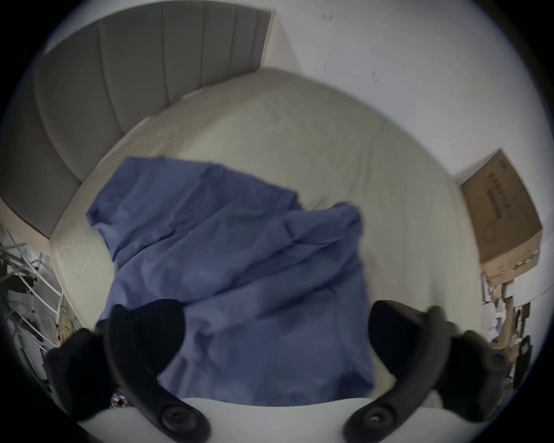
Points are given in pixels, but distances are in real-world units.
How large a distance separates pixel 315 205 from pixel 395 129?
0.64 m

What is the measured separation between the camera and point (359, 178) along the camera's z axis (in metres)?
0.30

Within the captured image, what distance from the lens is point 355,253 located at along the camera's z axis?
20.7 centimetres

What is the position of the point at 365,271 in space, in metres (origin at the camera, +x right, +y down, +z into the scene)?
(0.133, 0.074, 0.217)

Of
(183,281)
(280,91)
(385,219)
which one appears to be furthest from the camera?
(280,91)

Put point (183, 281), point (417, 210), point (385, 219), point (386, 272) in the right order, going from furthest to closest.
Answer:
point (417, 210) > point (385, 219) > point (386, 272) > point (183, 281)

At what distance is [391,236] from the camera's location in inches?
10.01

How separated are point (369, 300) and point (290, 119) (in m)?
0.40

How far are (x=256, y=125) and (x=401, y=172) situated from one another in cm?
39.6

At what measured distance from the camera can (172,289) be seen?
0.466 ft

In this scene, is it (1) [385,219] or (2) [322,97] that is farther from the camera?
(2) [322,97]

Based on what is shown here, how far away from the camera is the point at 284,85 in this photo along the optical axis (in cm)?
44.8

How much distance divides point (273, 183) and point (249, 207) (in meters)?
0.06

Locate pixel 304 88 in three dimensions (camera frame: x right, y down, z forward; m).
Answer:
(0.103, -0.500, 0.472)

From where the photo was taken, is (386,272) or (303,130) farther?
(303,130)

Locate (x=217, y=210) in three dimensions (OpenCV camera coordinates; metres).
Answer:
(-0.077, -0.015, 0.200)

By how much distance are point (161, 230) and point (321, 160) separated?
29.2 centimetres

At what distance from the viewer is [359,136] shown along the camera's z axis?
1.244 feet

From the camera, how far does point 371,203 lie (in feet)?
0.91

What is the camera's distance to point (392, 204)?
0.949ft

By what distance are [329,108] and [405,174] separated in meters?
0.30

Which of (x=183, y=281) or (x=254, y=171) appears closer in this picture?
(x=183, y=281)

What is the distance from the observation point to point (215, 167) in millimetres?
230
